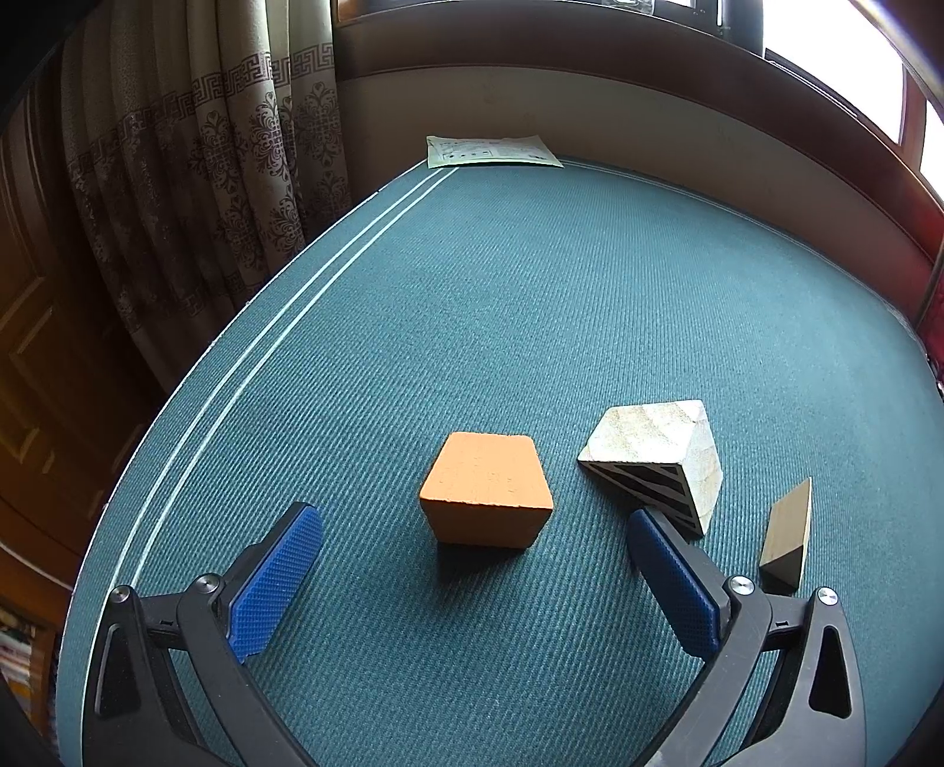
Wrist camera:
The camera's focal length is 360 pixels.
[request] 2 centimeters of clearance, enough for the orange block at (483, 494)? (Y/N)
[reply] N.
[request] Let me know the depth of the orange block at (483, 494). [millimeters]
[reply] Somewhere near 85 millimeters.
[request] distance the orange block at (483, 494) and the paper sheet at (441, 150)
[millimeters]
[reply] My estimate is 402 millimeters.
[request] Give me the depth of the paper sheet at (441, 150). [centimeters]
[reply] It's about 34.3 centimeters away.
